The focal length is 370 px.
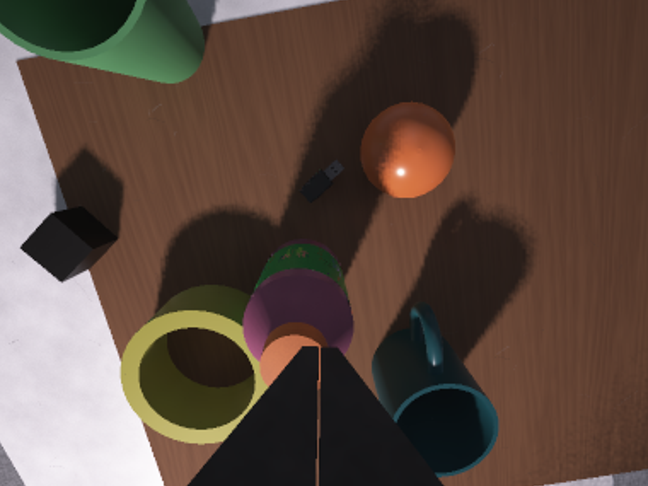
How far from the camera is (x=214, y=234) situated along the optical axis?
0.271 m

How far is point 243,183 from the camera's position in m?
0.263

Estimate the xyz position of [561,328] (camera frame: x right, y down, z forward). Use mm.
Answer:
(188, 68, 294)

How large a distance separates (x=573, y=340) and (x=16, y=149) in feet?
1.421

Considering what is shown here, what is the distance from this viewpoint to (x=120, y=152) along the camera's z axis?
0.842 feet

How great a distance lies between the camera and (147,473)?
31.6cm

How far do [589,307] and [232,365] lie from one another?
283mm

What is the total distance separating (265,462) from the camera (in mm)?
73

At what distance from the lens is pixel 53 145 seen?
25.5cm

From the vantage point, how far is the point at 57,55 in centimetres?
14.6

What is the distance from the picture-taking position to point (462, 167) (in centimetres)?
26.4

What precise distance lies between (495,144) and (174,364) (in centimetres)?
28.9

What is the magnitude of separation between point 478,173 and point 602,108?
0.092 meters

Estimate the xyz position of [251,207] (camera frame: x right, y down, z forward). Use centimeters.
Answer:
(-5.2, -2.5, 26.7)
